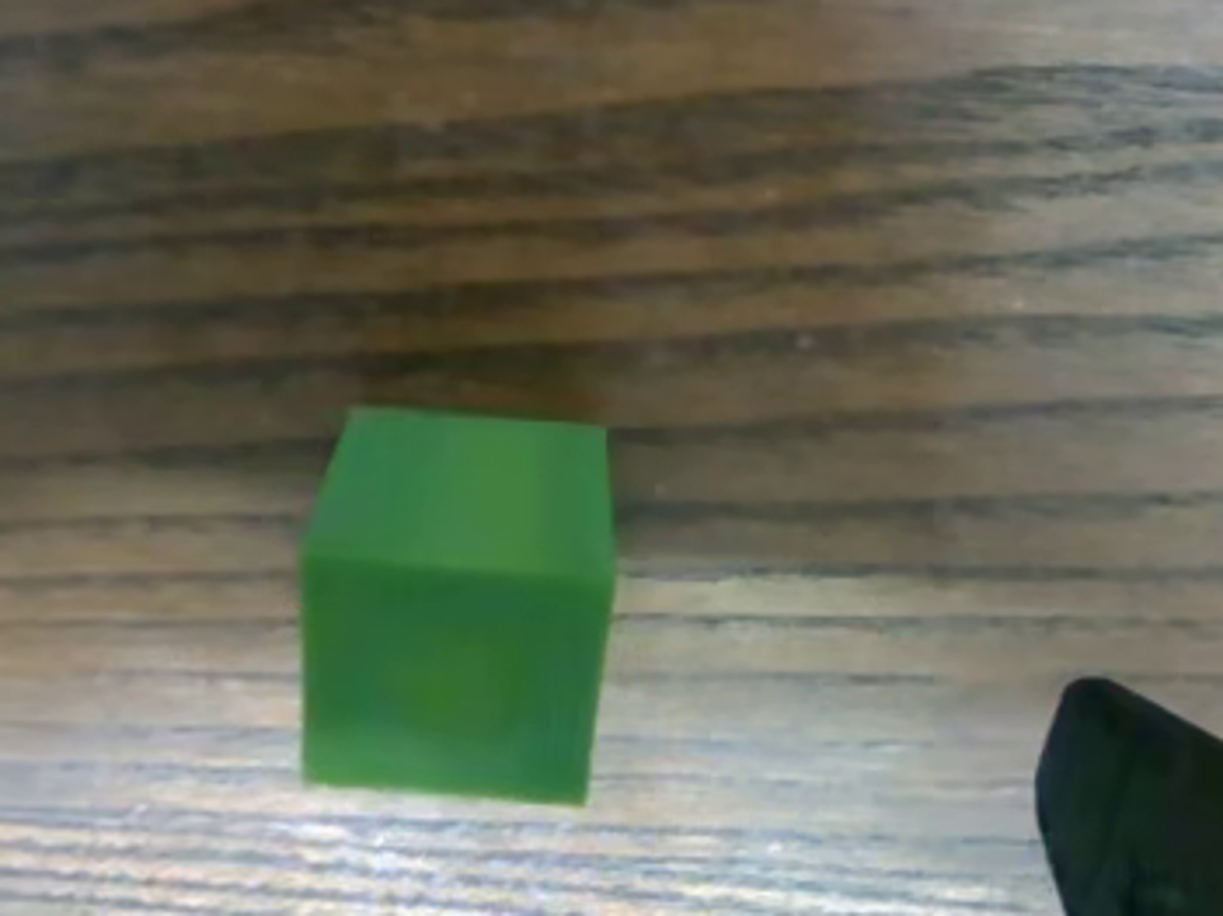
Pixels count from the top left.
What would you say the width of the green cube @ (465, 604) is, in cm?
2.5 centimeters

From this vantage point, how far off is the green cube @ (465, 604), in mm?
93 millimeters

